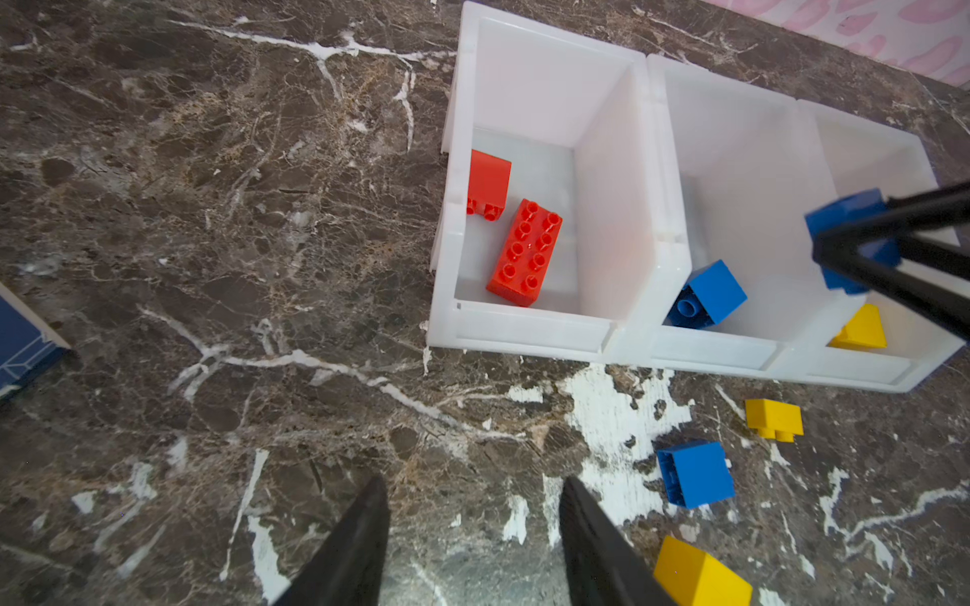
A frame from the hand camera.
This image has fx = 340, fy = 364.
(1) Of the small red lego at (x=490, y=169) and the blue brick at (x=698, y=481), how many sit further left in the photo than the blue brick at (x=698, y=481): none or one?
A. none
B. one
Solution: B
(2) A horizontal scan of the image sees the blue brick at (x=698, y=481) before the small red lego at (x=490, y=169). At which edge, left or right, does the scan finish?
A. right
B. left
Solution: B
